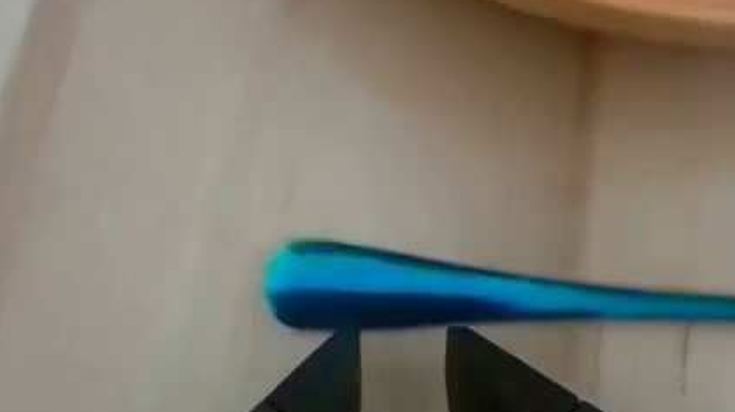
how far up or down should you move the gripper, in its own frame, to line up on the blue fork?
I'd say 1.0 centimeters up.
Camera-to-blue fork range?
Around 11.3 centimeters.
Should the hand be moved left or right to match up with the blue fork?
left
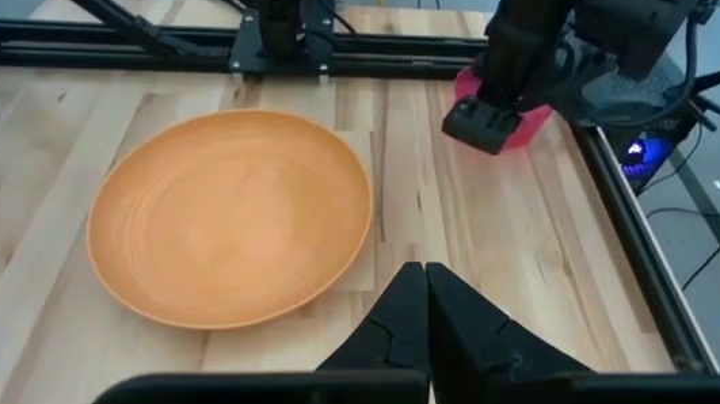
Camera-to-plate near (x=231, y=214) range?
Around 42.2 centimeters.
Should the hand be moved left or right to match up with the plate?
left
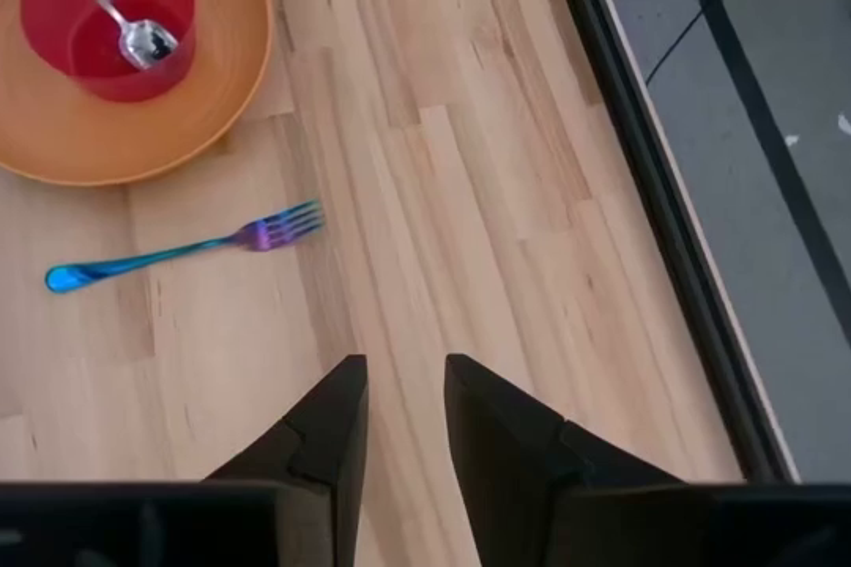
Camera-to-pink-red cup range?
Around 39.5 centimeters.
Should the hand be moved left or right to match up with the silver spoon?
left
